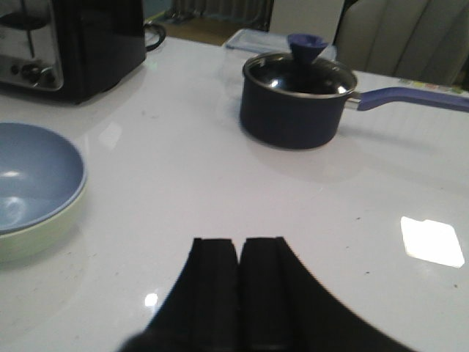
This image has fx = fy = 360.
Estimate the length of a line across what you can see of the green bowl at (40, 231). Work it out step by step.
Physical size: about 12.5 cm
Opposite edges: (43, 127), (43, 250)
Apparent size = 250 - 127 = 123 px
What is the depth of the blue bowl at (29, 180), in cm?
36.6
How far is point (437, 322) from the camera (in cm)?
32.7
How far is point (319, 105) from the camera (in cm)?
49.9
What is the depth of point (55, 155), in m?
0.377
